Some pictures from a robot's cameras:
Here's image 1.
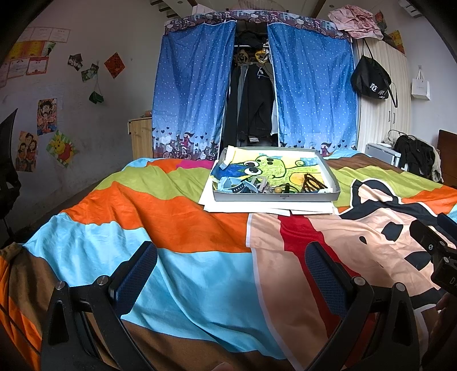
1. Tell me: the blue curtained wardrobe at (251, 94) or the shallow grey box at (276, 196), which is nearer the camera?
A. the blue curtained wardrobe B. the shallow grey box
B
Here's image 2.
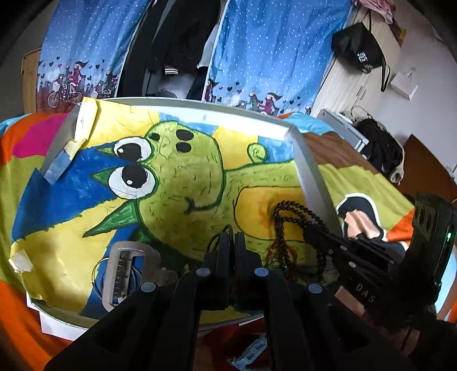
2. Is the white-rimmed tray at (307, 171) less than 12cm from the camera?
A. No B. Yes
A
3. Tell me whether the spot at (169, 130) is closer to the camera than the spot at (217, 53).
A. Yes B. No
A
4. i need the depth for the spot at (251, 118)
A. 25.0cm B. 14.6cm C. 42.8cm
A
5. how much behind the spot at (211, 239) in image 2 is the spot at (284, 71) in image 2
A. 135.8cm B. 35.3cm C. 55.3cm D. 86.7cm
C
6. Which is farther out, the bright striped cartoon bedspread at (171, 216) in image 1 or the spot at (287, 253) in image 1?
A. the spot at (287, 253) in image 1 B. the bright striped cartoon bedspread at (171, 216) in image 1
B
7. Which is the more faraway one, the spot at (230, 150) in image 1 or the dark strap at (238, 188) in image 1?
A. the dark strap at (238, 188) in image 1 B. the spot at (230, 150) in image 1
B
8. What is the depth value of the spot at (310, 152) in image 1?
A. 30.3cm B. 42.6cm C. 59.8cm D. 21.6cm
C
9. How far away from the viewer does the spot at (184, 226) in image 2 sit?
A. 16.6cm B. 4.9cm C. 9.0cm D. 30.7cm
A
